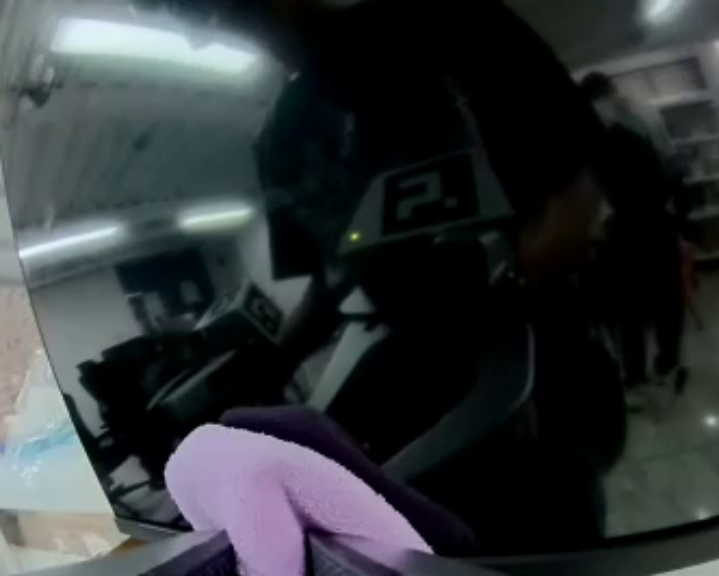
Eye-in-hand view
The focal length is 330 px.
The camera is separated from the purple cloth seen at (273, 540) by 7 centimetres.
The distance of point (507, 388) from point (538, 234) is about 5 centimetres.
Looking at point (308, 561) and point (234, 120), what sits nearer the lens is point (308, 561).
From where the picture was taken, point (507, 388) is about 11 centimetres away.
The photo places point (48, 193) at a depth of 13 centimetres.
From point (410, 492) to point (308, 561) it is 5 centimetres.
